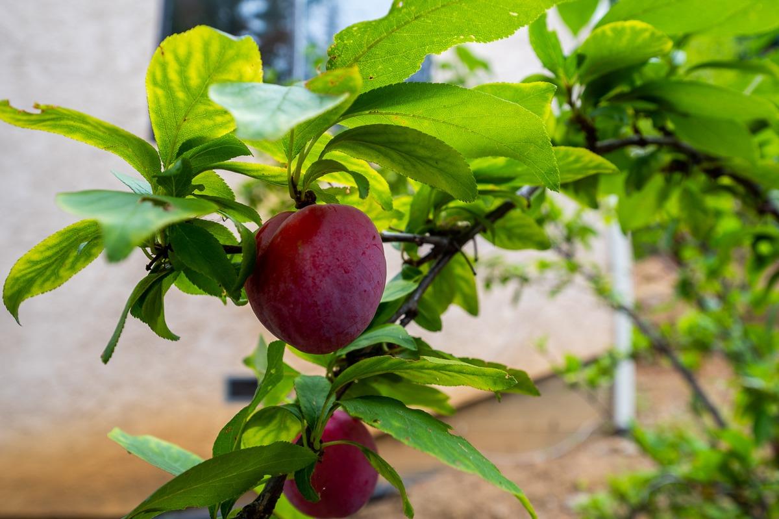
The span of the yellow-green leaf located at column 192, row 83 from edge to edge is 1.4 inches.
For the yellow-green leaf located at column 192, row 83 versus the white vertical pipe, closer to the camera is the yellow-green leaf.
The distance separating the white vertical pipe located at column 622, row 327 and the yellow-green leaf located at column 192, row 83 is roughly 103.7 inches.
